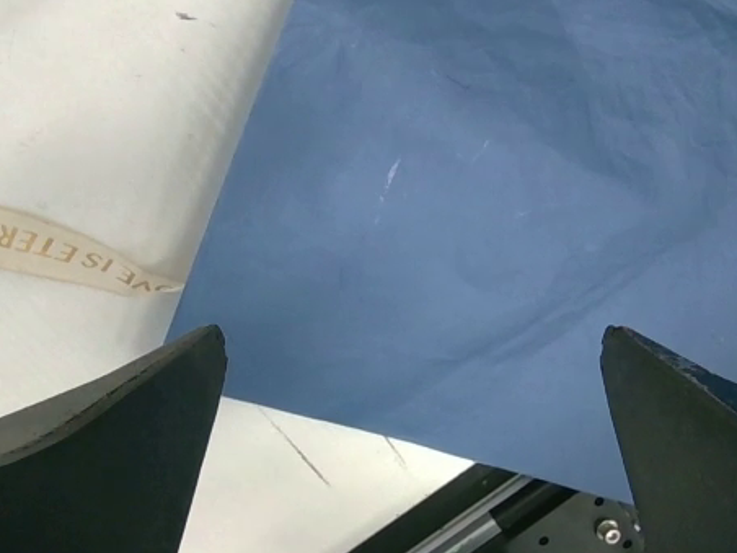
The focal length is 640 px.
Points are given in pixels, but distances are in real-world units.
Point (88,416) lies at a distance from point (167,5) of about two hundred twenty-seven millimetres.
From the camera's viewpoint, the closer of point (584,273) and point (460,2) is point (460,2).
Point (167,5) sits two hundred seventy-two millimetres from the camera.
